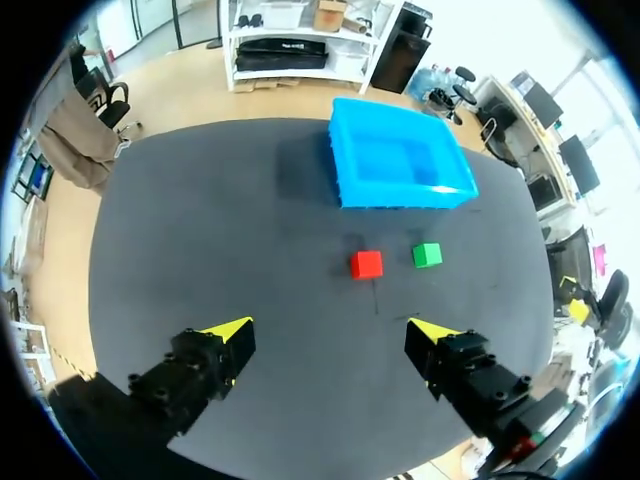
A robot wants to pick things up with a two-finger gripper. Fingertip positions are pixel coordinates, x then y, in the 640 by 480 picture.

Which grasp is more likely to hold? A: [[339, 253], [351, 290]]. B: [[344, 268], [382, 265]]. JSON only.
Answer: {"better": "B", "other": "slips"}

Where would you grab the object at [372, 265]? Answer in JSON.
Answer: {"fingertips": [[358, 248], [370, 284]]}

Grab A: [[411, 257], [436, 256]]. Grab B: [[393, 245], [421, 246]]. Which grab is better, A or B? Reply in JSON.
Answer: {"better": "A", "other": "finger_hits_object"}

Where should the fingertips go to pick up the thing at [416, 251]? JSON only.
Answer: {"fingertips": [[411, 237], [434, 276]]}

